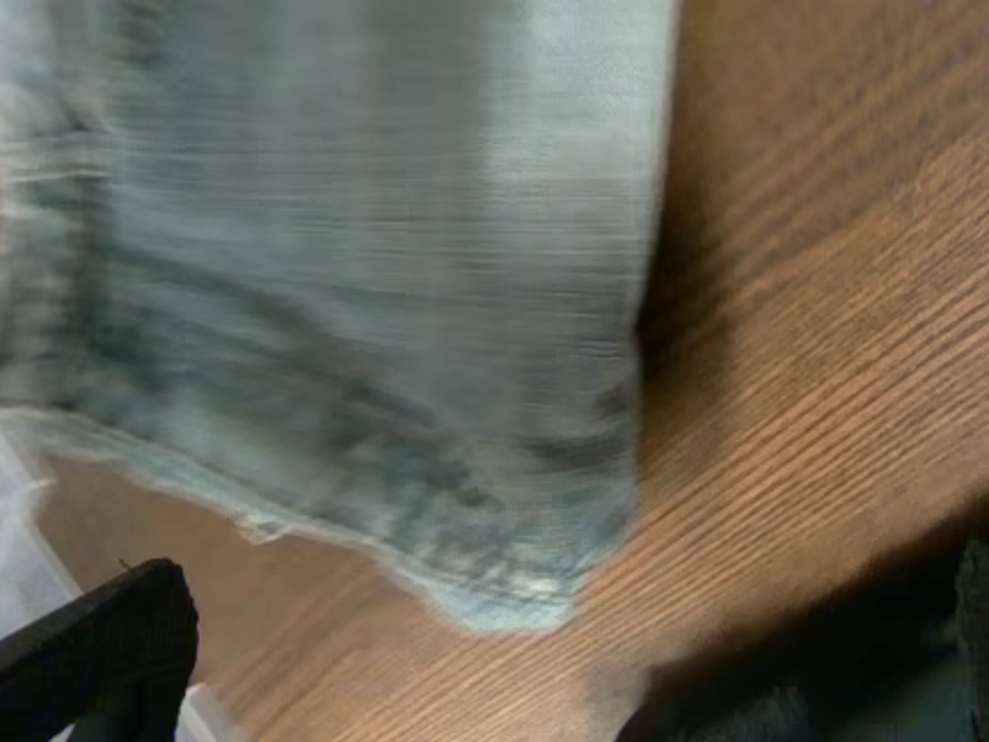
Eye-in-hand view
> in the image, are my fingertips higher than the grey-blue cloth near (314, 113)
no
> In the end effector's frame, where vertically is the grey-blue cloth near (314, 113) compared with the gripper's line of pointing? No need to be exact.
45 millimeters up
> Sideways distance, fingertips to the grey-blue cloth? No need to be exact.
53 millimeters left
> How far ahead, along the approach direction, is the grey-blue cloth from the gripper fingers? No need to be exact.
103 millimeters
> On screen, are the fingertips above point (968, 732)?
yes
